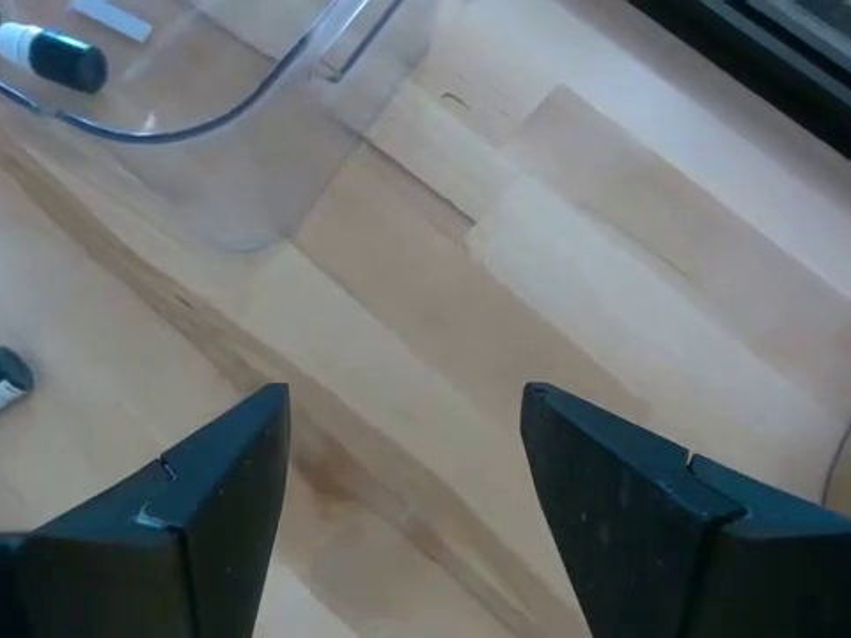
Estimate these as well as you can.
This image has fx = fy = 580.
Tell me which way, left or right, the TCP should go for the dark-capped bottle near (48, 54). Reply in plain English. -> Left for the dark-capped bottle near (48, 54).
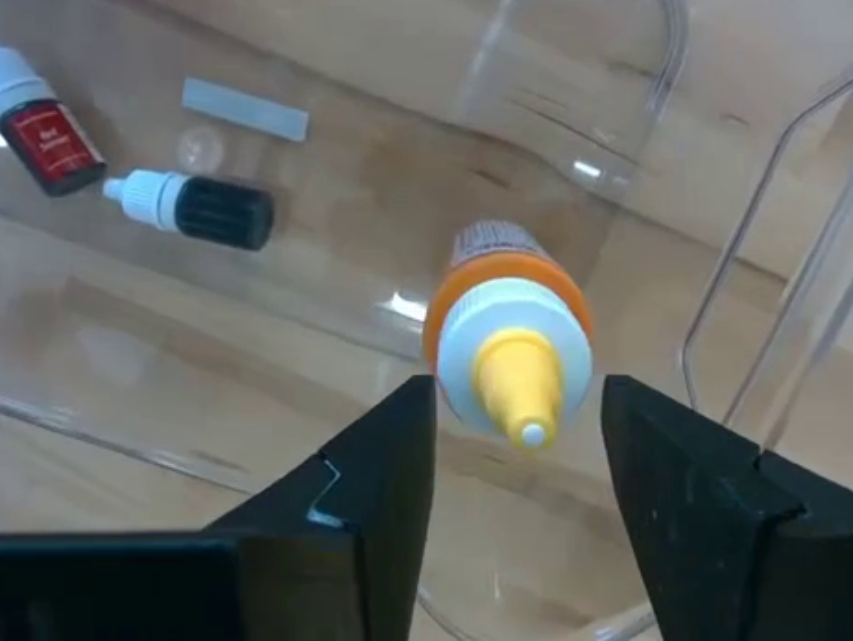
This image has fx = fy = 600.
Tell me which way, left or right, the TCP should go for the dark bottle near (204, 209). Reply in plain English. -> Left for the dark bottle near (204, 209).
